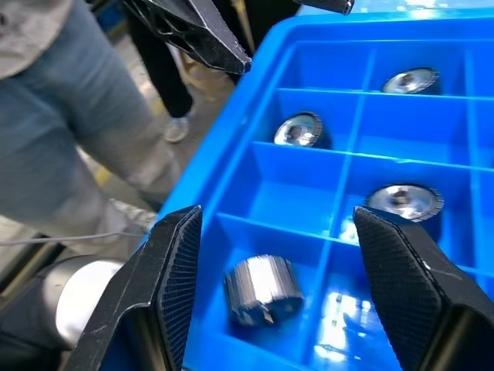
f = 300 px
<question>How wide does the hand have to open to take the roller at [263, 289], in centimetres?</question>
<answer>roughly 3.4 centimetres</answer>
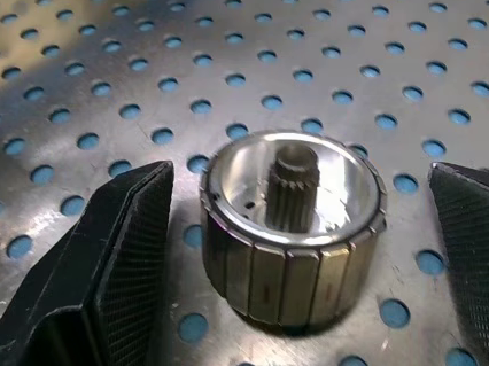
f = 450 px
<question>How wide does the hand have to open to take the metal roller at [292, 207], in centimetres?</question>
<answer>roughly 3.2 centimetres</answer>
